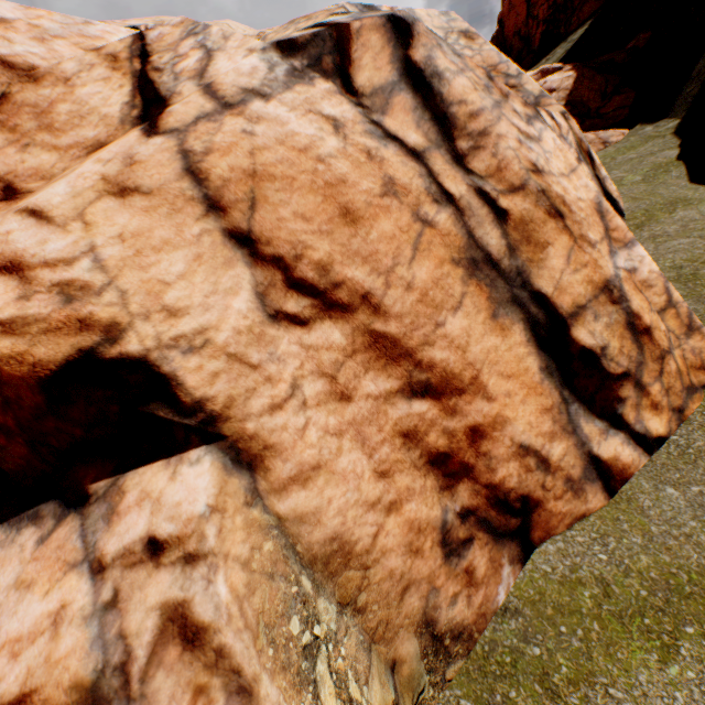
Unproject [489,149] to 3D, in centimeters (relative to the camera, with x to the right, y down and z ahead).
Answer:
(197, -293, 507)

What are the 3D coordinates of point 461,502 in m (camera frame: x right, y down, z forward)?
(1.34, 1.85, 4.34)

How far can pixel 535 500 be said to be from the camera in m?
4.66

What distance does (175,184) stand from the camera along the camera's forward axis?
3.67 m

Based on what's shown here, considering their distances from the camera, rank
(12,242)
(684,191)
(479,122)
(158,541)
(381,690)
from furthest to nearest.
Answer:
(684,191) → (479,122) → (381,690) → (12,242) → (158,541)

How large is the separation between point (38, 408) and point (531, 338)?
18.1 feet

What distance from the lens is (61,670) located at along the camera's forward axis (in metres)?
2.35

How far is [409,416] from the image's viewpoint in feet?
13.9

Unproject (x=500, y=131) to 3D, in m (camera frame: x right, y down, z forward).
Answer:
(2.17, -3.24, 5.16)

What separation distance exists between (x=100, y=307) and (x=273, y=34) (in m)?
6.30

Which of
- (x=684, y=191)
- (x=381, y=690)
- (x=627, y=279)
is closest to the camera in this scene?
(x=381, y=690)

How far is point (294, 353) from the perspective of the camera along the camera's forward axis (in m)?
3.78

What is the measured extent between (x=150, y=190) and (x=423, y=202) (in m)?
3.14

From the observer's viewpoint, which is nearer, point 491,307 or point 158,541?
point 158,541

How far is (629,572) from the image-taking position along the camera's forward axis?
14.1 feet

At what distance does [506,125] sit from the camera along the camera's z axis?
5.29 metres

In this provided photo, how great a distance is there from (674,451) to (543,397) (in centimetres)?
236

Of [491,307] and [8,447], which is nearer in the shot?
[8,447]

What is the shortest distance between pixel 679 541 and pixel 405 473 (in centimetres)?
359

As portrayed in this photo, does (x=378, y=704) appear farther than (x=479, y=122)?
No

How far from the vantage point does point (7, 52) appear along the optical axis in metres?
4.49

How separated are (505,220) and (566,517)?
4.15 meters

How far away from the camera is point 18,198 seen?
3854 mm
